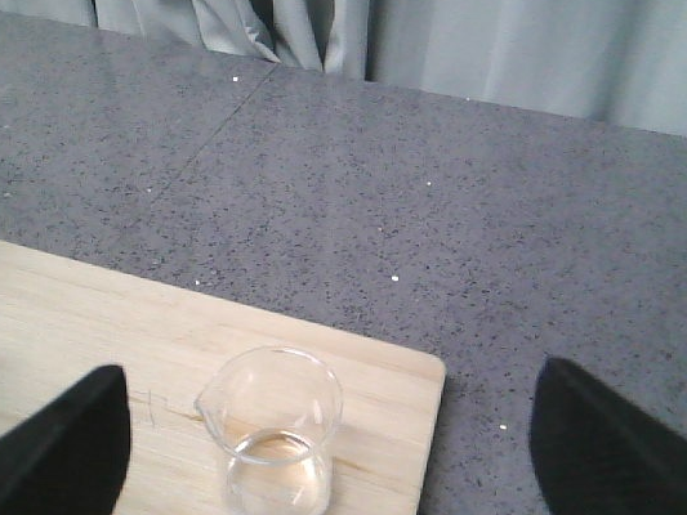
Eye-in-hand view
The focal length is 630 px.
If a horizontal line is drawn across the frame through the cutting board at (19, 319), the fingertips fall below it.
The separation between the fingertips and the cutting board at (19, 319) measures 264 mm.
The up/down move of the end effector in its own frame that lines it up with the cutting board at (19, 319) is 83 mm down.
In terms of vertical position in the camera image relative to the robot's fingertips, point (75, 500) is further down.
